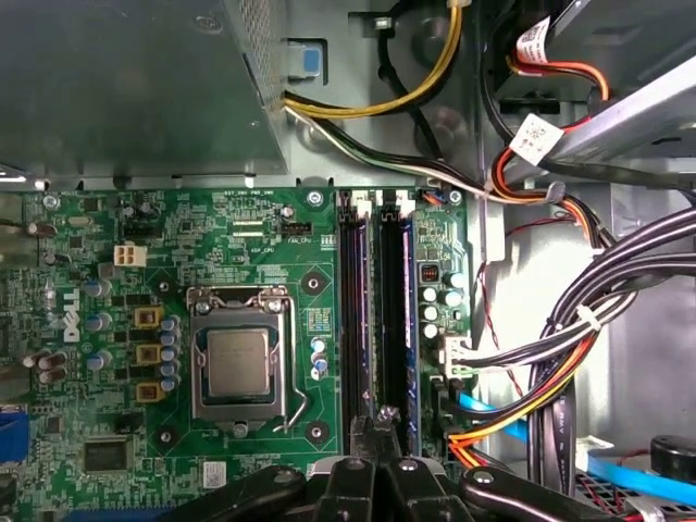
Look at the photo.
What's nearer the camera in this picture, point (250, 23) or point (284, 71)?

point (250, 23)

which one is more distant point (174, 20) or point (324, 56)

point (324, 56)

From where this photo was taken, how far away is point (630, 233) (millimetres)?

181 mm

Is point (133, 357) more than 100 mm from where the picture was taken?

yes

